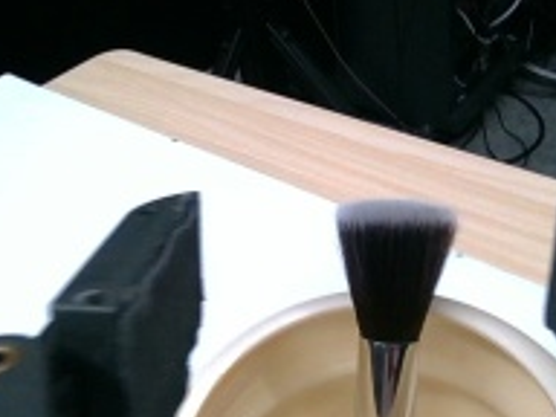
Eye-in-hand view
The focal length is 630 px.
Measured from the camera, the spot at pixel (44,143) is 42.5cm away.
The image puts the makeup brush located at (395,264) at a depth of 11.5cm.
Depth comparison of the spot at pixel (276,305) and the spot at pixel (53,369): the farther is the spot at pixel (276,305).
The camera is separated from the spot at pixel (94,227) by 35.1cm.
